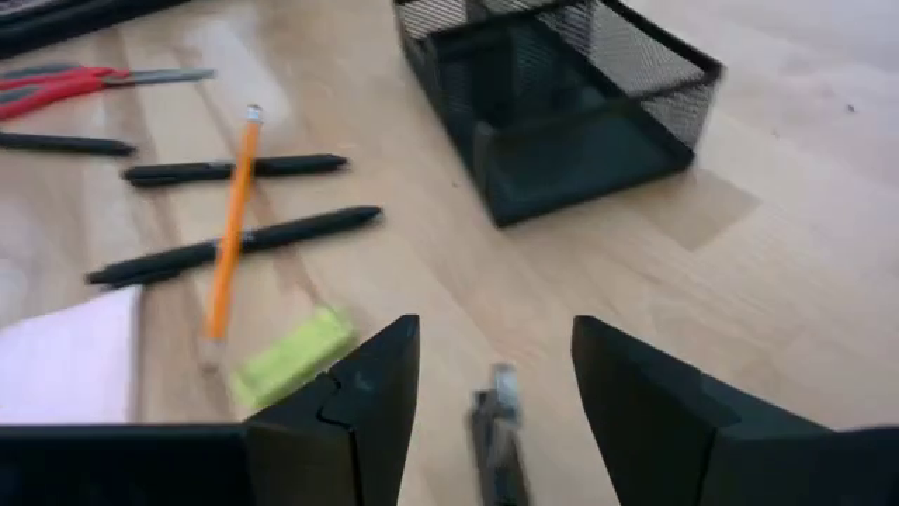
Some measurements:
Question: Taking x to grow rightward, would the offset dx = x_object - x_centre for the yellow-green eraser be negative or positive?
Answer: negative

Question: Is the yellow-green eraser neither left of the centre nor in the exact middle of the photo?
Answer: no

